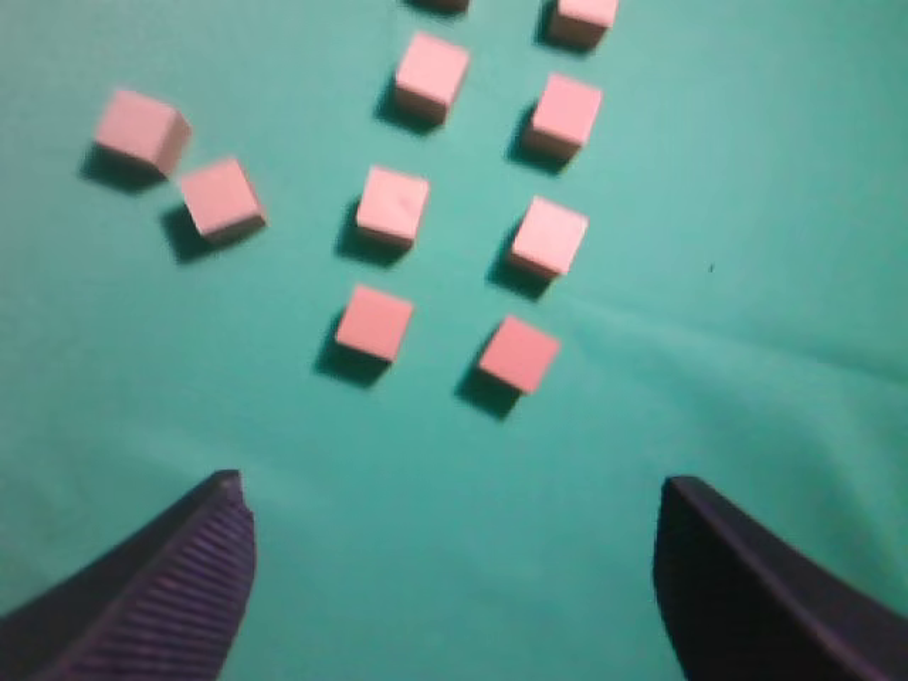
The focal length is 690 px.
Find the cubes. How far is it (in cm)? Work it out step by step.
Position in the image: (390, 206)
Opposite edges: (360, 198), (421, 216)
Size in the image = sqrt((421 - 360)**2 + (216 - 198)**2) = 64 px
Physical size ~ 3.1 cm
Depth = focal length * physical size / size in the image = 690 * 3.1 / 64 = 33.4 cm
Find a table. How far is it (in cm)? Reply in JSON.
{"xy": [738, 256], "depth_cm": 39.4}
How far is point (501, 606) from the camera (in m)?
0.353
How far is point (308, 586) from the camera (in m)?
0.347
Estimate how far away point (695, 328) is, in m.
0.384
